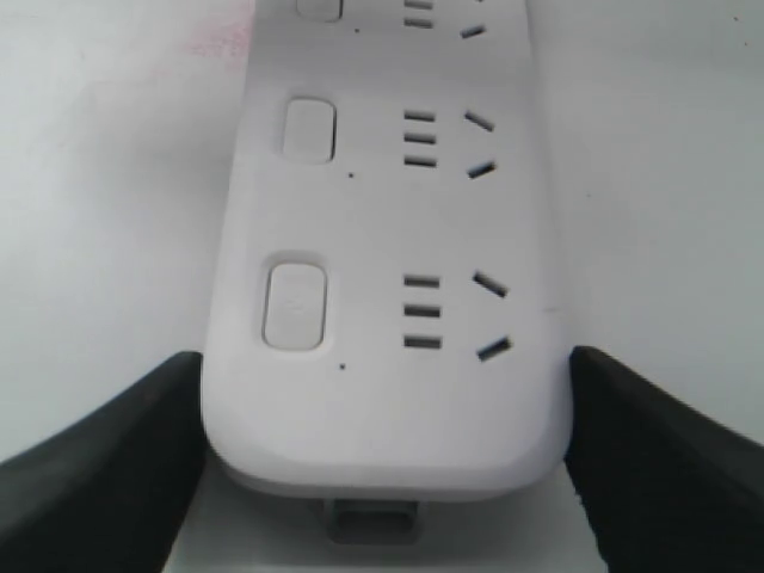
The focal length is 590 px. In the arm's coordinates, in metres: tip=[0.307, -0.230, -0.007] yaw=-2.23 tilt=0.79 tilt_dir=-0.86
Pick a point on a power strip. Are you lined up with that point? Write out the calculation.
Power strip: pixel (388, 346)
Where the gripper would land if lowered vertically: (388, 416)
Error right in the picture ≈ -0.004 m
Error up in the picture ≈ 0.008 m
Picture right, in the arm's axes = (cos(yaw), sin(yaw)) = (cos(-2.23), sin(-2.23)) = (-0.612, -0.790)
Picture up, in the arm's axes = (-sin(yaw), cos(yaw)) = (0.790, -0.612)
Move = error right × picture right + error up × picture up = -0.004 × (-0.612, -0.790) + 0.008 × (0.790, -0.612) = (0.009, -0.002) m
Target = tip + move = (0.307, -0.230) + (0.009, -0.002) = (0.316, -0.232) m
Length of the move = √(0.009² + (-0.002)²) = 0.009 m
Lined up (within 0.02 m)? 0.009 < 0.02, so yes
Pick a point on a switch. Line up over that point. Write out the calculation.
Switch: pixel (295, 309)
Where the gripper would land if lowered vertically: (388, 416)
Error right in the picture ≈ -0.021 m
Error up in the picture ≈ 0.014 m
Picture right, in the arm's axes = (cos(yaw), sin(yaw)) = (cos(-2.23), sin(-2.23)) = (-0.612, -0.790)
Picture up, in the arm's axes = (-sin(yaw), cos(yaw)) = (0.790, -0.612)
Move = error right × picture right + error up × picture up = -0.021 × (-0.612, -0.790) + 0.014 × (0.790, -0.612) = (0.024, 0.008) m
Target = tip + move = (0.307, -0.230) + (0.024, 0.008) = (0.331, -0.222) m
Length of the move = √(0.024² + 0.008²) = 0.025 m
Lined up before the move (within 0.02 m)? 0.025 ≥ 0.02, so no
